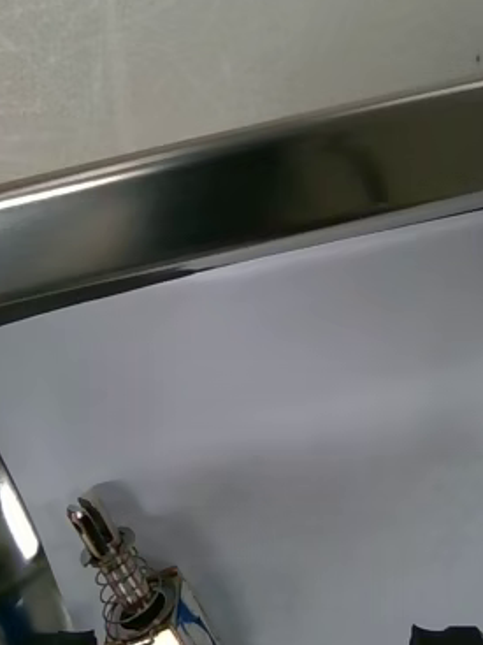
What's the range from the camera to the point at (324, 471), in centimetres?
12.0 centimetres.
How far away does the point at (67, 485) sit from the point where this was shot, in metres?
0.116 metres.
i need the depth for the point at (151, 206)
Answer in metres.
0.073 metres.
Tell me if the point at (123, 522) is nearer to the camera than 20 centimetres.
Yes.
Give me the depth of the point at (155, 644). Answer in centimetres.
11.4 centimetres.
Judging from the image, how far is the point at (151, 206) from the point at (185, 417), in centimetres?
5.0 centimetres.
